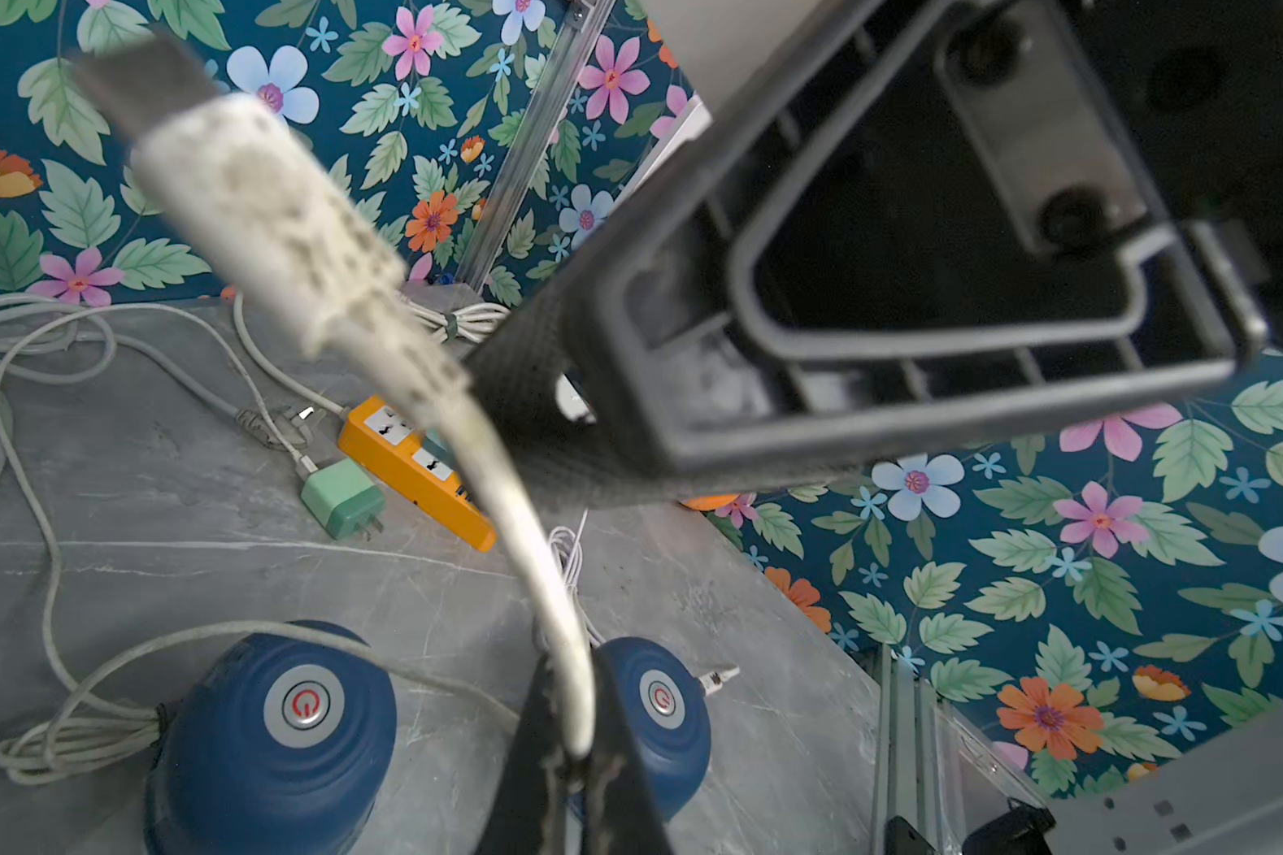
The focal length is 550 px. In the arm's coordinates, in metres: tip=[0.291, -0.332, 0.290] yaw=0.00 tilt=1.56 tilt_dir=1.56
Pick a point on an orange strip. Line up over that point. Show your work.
Orange strip: at (420, 471)
Spot straight below the gripper: below the image
Offset right in the image: about -0.029 m
Offset up in the image: about 0.306 m
Image right, in the arm's axes = (cos(yaw), sin(yaw)) = (cos(0.00), sin(0.00)) = (1.000, 0.000)
Image up, in the arm's axes = (-sin(yaw), cos(yaw)) = (0.000, 1.000)
Move = offset right * image right + offset up * image up = -0.029 * (1.000, 0.000) + 0.306 * (0.000, 1.000) = (-0.029, 0.306) m
New position = tip + move = (0.291, -0.332) + (-0.029, 0.306) = (0.262, -0.026) m
Length of the move = sqrt((-0.029)^2 + 0.306^2) = 0.307 m
Lined up before moving (within 0.02 m)? 0.307 >= 0.02, so no
